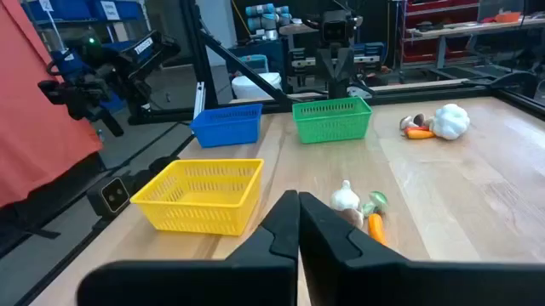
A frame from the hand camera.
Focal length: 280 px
<question>Determine the vector, in inches, from the camera's origin to the orange carrot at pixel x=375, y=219, with components along x right, y up, z backward.</question>
<answer>4.7, -3.0, -12.6</answer>
